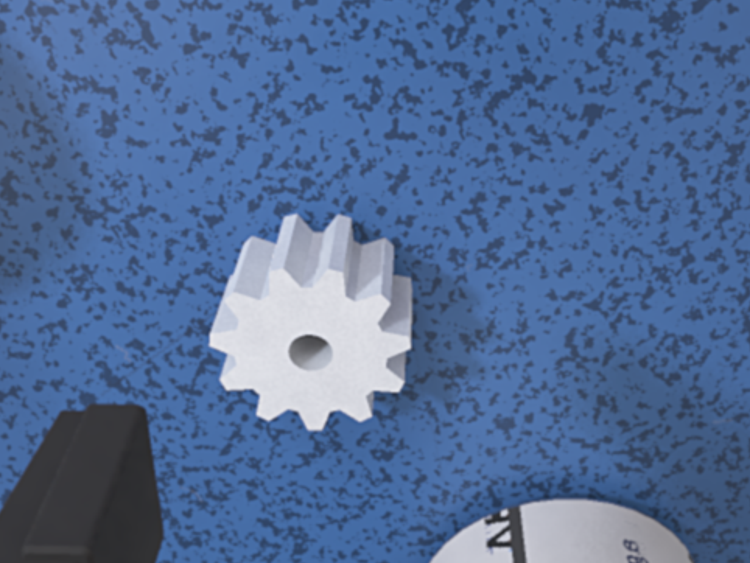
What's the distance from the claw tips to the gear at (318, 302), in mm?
Around 73 millimeters.
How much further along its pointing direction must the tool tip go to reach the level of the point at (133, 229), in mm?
Around 88 millimeters.
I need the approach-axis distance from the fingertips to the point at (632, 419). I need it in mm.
Around 87 millimeters.
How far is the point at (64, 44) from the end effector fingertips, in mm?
Around 118 millimeters.
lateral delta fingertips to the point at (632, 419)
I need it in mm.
Right by 44 millimeters.
